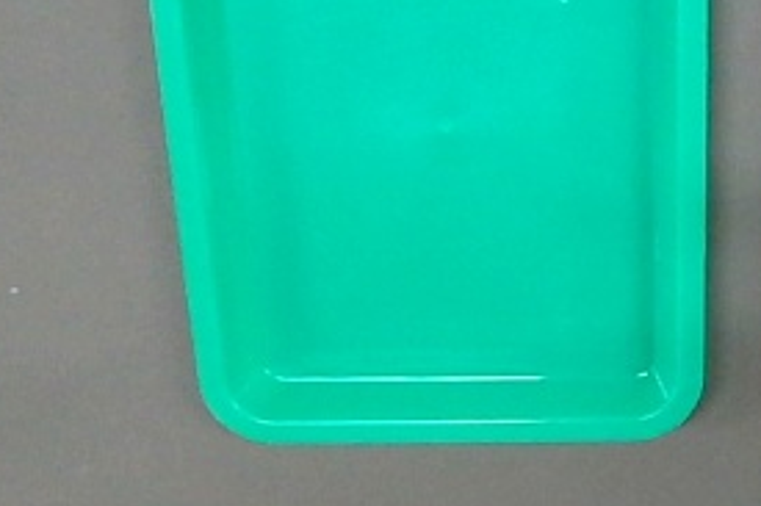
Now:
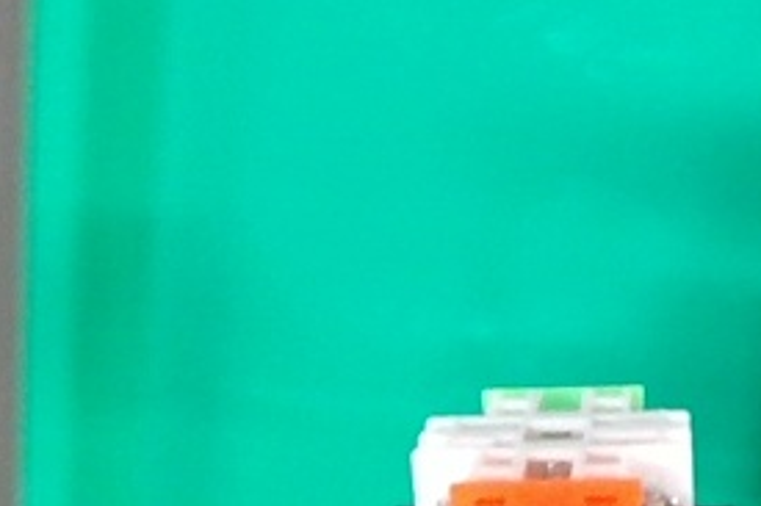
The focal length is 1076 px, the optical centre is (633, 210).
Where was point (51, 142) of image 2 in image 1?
[168, 48]
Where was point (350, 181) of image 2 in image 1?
[348, 47]
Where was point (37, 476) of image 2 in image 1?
[191, 267]
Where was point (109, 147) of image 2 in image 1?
[202, 48]
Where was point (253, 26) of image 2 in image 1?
out of view
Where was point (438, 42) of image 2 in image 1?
out of view
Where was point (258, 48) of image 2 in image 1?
out of view
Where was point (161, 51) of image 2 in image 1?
out of view
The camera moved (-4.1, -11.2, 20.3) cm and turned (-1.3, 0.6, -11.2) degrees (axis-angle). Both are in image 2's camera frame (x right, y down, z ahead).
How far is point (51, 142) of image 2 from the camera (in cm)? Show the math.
Match in image 1: (168, 48)
Lens distortion: small
Without the rotation = (168, 48) rotated by (1.3, -0.6, 11.2) degrees = (196, -67)
Shift in y = -67 - 142 = -209 px
Pixels from centre = -67 - 210 = -277 px
Depth = (focal length · move down - pixels from centre · move ahead) / shift = (1076 · (-11.2) - (-277) · 20.3) / (-209) = (-12051.2 - (-5623.1)) / (-209) = -6428.1 / (-209) = 30.8 cm
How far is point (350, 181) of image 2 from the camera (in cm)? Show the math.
Match in image 1: (348, 47)
Lens distortion: small
Without the rotation = (348, 47) rotated by (1.3, -0.6, 11.2) degrees = (375, -32)
Shift in y = -32 - 181 = -213 px
Pixels from centre = -32 - 210 = -242 px
Depth = (focal length · move down - pixels from centre · move ahead) / shift = (1076 · (-11.2) - (-242) · 20.3) / (-213) = (-12051.2 - (-4912.6)) / (-213) = -7138.6 / (-213) = 33.5 cm
